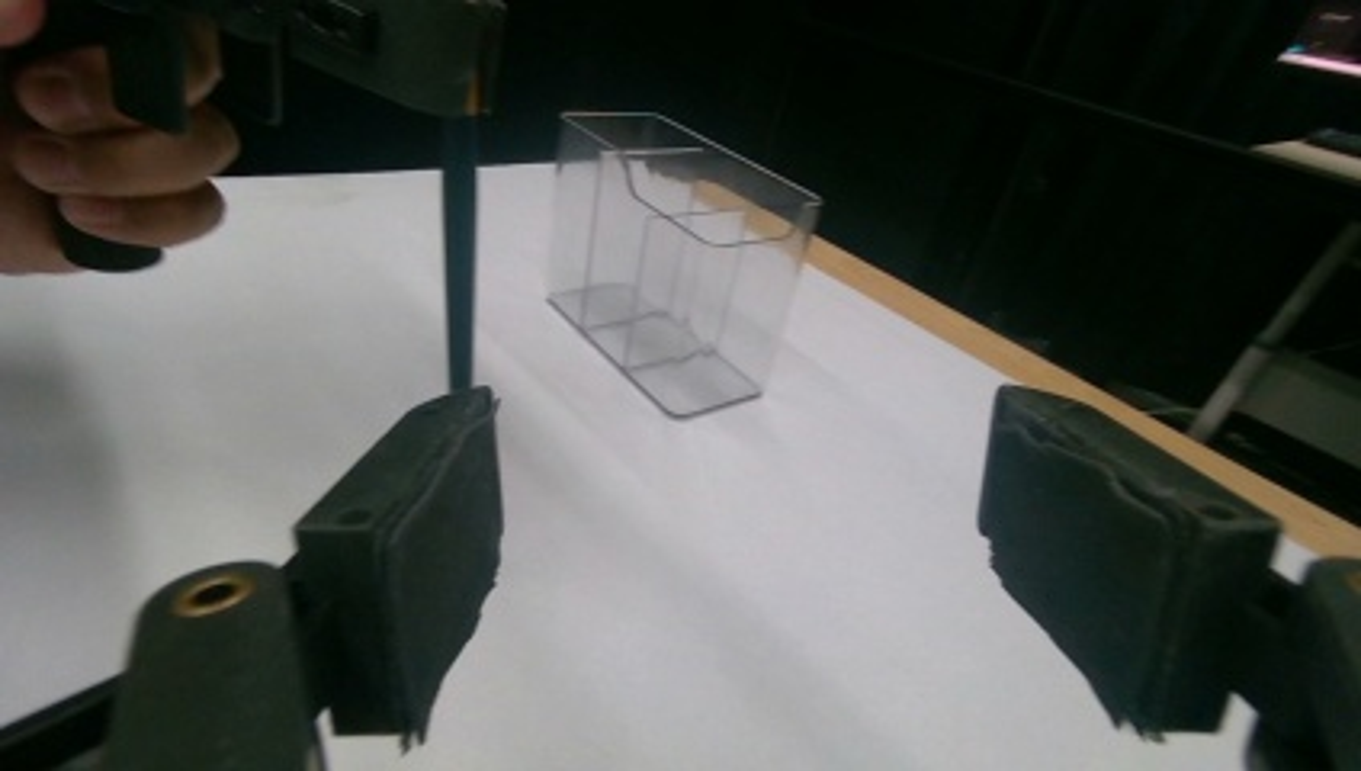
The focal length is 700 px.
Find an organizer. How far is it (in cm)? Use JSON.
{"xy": [659, 313], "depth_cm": 30.4}
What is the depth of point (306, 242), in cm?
38.9
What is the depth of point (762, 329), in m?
0.317
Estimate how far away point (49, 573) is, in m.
0.198
